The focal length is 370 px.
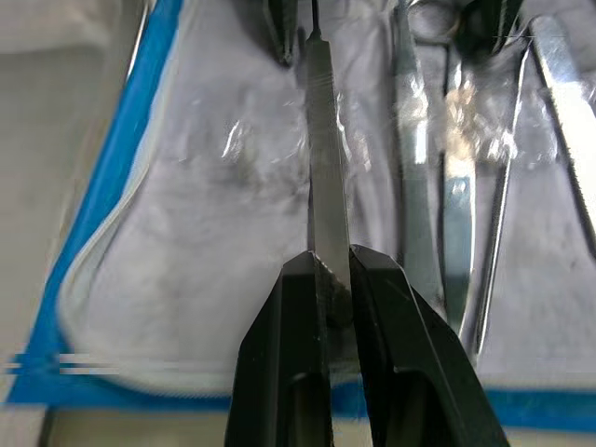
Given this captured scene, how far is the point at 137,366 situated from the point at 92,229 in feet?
0.159

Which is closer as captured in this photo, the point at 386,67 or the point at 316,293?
the point at 316,293

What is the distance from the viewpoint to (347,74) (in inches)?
5.18

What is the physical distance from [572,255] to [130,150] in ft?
0.464

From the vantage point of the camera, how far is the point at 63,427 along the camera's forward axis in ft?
0.322

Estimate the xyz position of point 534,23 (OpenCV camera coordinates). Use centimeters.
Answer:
(8.8, -7.5, 13.5)

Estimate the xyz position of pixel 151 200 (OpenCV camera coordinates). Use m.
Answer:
(-0.045, -0.007, 0.111)

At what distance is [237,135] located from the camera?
0.391ft

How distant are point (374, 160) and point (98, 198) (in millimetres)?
91

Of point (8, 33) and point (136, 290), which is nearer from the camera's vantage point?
point (136, 290)

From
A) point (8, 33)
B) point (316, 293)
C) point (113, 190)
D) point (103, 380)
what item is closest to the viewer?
point (316, 293)

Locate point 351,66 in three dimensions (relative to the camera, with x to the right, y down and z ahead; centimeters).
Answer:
(1.9, -5.7, 13.3)

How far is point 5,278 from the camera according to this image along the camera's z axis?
0.408 feet

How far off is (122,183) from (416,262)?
0.319 ft

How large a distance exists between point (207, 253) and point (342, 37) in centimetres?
9.8

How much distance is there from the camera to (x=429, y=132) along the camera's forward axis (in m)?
0.120

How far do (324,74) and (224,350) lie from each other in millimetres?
98

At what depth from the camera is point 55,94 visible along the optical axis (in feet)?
0.539

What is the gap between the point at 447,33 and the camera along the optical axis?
0.454 ft

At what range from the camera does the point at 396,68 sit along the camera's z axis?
13.4 cm

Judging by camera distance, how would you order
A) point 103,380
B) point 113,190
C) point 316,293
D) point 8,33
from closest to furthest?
point 316,293
point 103,380
point 113,190
point 8,33

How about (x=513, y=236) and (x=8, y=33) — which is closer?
(x=513, y=236)

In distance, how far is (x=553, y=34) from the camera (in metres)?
0.131
